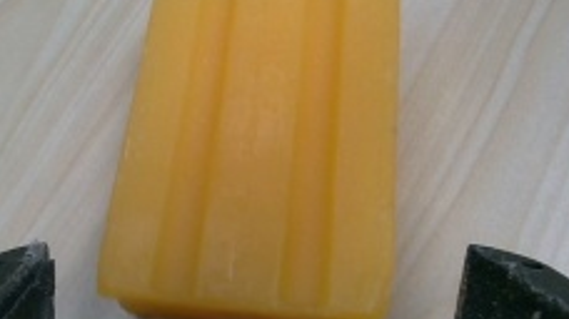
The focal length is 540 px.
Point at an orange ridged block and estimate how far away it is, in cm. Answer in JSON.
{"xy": [248, 235], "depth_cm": 13.0}
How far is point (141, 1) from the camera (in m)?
0.201
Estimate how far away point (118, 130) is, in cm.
18.2
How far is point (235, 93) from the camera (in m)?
0.143
